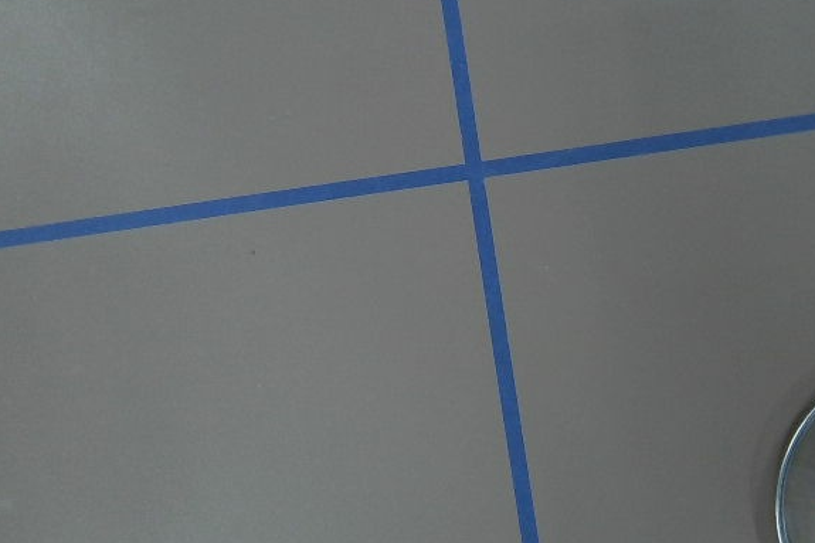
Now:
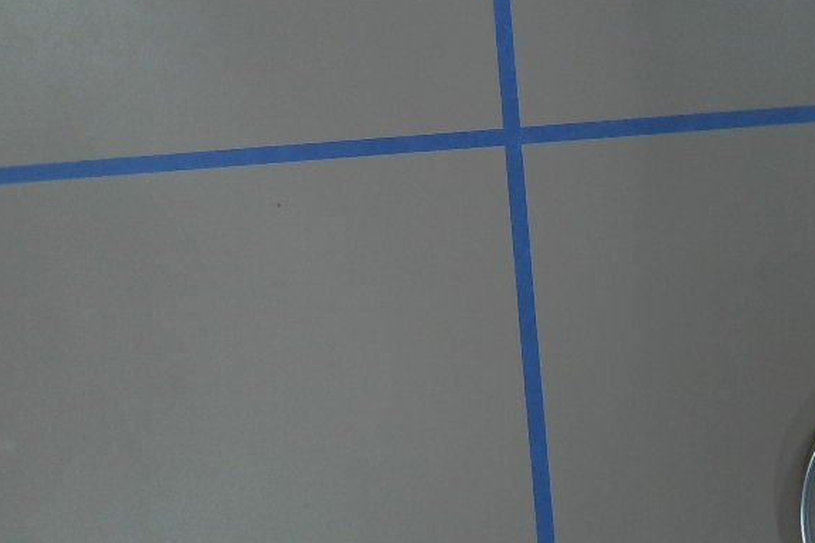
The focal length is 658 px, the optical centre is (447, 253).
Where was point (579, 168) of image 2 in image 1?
[540, 196]
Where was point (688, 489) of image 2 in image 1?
[667, 500]
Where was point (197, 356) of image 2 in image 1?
[184, 404]
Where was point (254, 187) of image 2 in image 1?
[228, 237]
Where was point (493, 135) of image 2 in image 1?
[456, 171]
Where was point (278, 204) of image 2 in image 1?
[252, 252]
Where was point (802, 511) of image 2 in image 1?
[778, 510]
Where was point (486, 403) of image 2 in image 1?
[467, 430]
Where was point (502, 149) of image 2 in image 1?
[465, 184]
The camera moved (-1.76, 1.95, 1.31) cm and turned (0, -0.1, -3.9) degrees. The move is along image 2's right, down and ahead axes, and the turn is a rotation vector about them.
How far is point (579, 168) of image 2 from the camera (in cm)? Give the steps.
Same point in image 1: (540, 196)
Lens distortion: small
Without the rotation = (540, 196) rotated by (0, 0.1, 3.9) degrees = (545, 202)
Disparity in x = 545 - 579 = -34 px
Pixels from centre = 545 - 447 = 98 px
Depth = (focal length · move right - pixels from centre · move ahead) / disparity = (658 · (-1.76) - 98 · 1.31) / (-34) = (-1158.08 - 128.38) / (-34) = -1286.46 / (-34) = 37.8 cm
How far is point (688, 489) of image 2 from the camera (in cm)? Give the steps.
Same point in image 1: (667, 500)
Lens distortion: small
Without the rotation = (667, 500) rotated by (0, 0.1, 3.9) degrees = (651, 515)
Disparity in x = 651 - 688 = -37 px
Pixels from centre = 651 - 447 = 204 px
Depth = (focal length · move right - pixels from centre · move ahead) / disparity = (658 · (-1.76) - 204 · 1.31) / (-37) = (-1158.08 - 267.24) / (-37) = -1425.32 / (-37) = 38.5 cm
